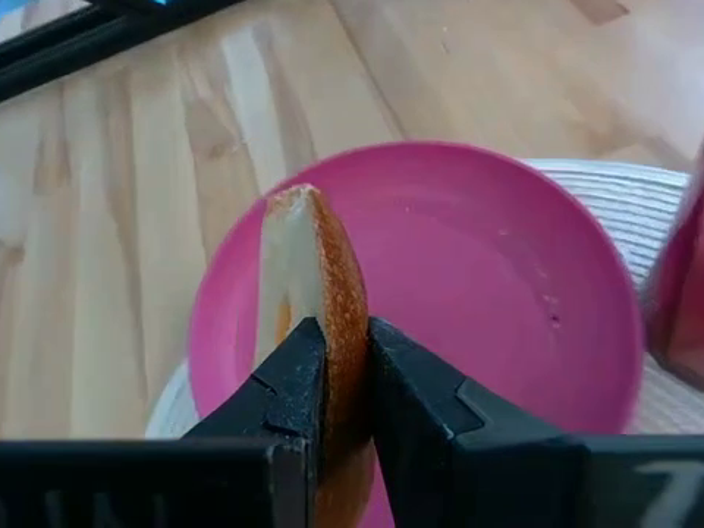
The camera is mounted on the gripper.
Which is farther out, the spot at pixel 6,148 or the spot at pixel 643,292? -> the spot at pixel 6,148
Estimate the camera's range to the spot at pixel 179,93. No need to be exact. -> 38 centimetres
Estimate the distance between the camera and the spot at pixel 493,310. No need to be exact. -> 23 centimetres
